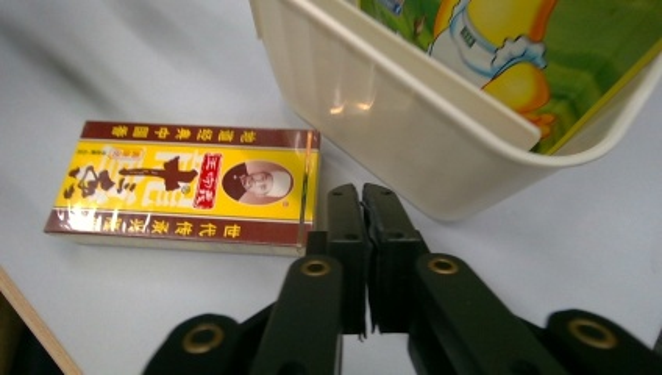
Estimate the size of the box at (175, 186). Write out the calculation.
True span ≈ 12.1 cm
Edges: (63, 182), (316, 193)
Span in the image = √((316 - 63)² + (193 - 182)²) = 253 px
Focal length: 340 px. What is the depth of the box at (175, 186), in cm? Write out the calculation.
Distance from the camera = focal length · true span / span in the image = 340 · 12.1 / 253 = 16.3 cm
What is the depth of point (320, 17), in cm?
10.5
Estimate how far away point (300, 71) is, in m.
0.147
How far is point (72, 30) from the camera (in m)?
0.226
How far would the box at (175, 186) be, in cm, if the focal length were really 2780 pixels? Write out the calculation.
Distance from the camera = focal length · true span / span in the image = 2780 · 12.1 / 253 = 133.0 cm
